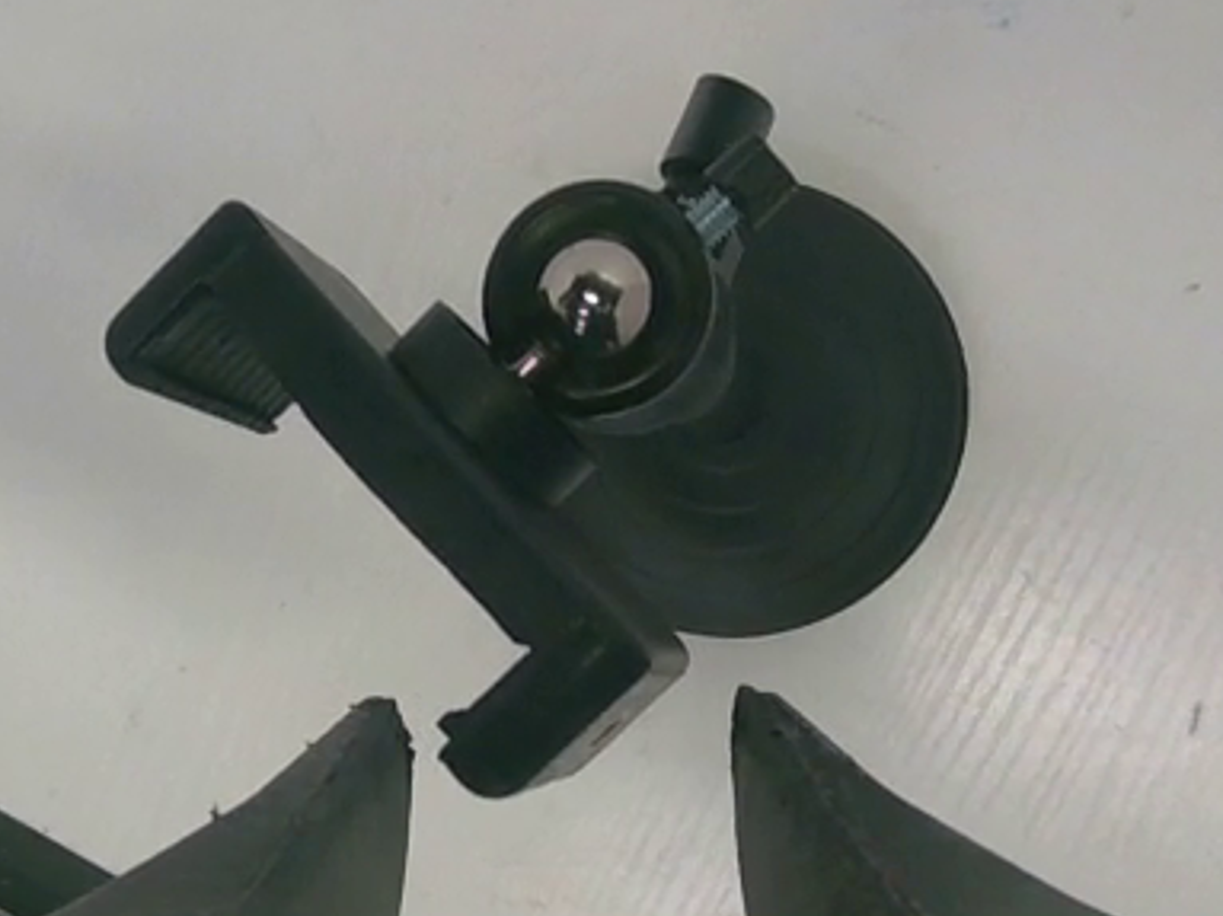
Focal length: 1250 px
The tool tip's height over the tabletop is 6.7 inches.
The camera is 12.4 inches above the tabletop.
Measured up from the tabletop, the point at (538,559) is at 7.4 inches.
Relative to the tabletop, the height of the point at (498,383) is 7.0 inches.
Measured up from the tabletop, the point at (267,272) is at 7.2 inches.
